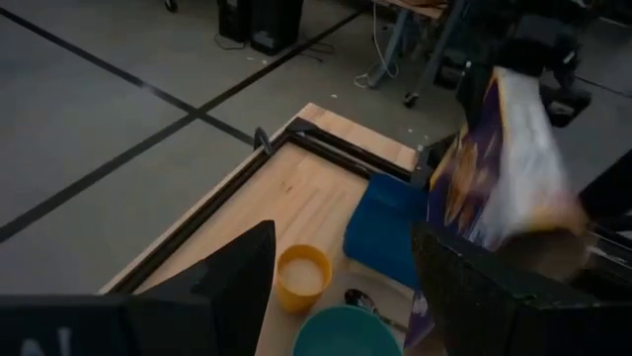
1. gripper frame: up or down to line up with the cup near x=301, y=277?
The gripper should go down.
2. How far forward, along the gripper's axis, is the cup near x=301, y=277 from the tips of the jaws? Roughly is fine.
Estimated 29 centimeters.
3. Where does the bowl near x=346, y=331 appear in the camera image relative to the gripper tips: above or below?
The bowl near x=346, y=331 appears below the gripper tips in the camera image.
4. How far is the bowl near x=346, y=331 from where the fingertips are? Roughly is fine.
41 centimeters away.
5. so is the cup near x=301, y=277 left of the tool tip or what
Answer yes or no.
Yes
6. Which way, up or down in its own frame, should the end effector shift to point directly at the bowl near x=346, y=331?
Move down.
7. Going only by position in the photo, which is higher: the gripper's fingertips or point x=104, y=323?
In the photo, the gripper's fingertips appear higher than point x=104, y=323.
